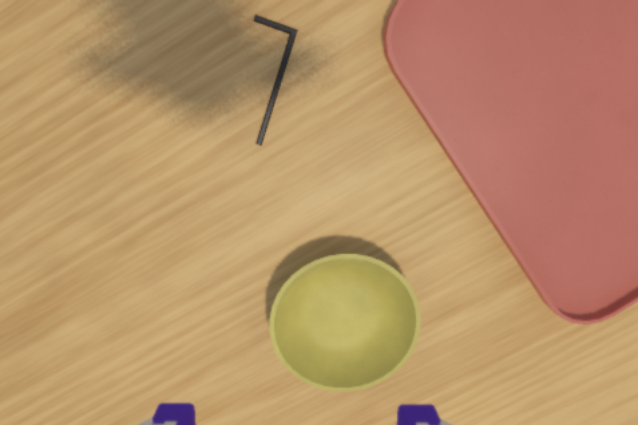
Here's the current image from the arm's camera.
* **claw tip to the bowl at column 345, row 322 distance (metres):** 0.25
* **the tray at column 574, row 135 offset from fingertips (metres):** right: 0.18 / up: 0.04 / forward: 0.24
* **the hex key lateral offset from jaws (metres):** left: 0.01
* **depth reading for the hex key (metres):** 0.31
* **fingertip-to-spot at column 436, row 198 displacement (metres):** right: 0.09 / up: 0.00 / forward: 0.24
